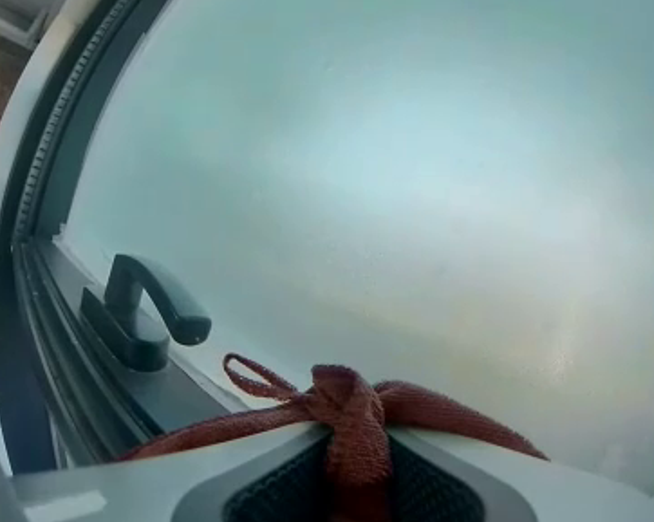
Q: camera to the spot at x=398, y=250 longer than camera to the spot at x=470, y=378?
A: Yes
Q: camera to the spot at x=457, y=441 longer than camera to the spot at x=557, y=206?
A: No
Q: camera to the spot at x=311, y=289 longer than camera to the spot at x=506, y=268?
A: Yes
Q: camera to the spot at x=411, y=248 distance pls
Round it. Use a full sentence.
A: The spot at x=411, y=248 appears at a camera distance of 0.12 m.
